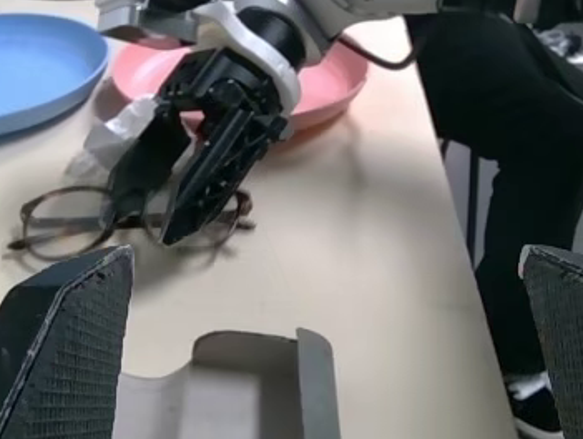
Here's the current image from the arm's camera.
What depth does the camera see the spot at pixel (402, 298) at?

It's roughly 32.8 centimetres from the lens.

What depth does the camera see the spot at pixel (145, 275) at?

It's roughly 33.6 centimetres from the lens.

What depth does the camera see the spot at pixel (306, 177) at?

It's roughly 41.1 centimetres from the lens.

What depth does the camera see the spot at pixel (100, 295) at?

It's roughly 8.9 centimetres from the lens.

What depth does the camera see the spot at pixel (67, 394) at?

It's roughly 7.4 centimetres from the lens.

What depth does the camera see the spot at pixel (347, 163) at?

It's roughly 42.5 centimetres from the lens.

